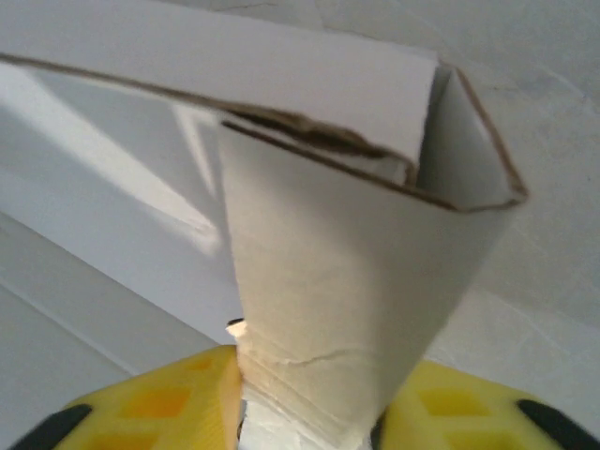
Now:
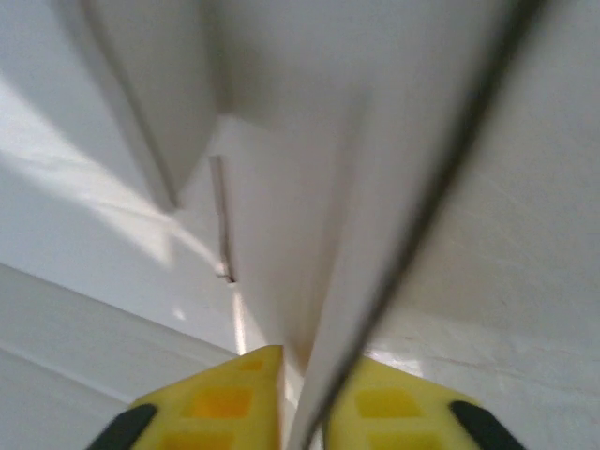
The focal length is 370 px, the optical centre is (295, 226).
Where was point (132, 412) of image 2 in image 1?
on the gripper
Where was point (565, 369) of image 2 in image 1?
out of view
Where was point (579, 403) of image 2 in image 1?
out of view
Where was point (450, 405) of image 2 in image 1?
on the gripper
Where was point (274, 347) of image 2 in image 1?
on the gripper
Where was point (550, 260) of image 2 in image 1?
out of view
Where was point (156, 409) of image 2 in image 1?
on the gripper
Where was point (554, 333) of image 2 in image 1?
out of view
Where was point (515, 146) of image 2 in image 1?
out of view
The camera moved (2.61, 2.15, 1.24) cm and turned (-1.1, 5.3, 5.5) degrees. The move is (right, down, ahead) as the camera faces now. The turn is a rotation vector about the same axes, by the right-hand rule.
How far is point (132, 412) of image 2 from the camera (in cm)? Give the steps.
Same point in image 1: it moves with the camera, so can't triangulate
Depth by eye ≈ 6.2 cm
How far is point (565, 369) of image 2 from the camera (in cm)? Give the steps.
Same point in image 1: out of view, so can't triangulate
Depth by eye ≈ 10.1 cm
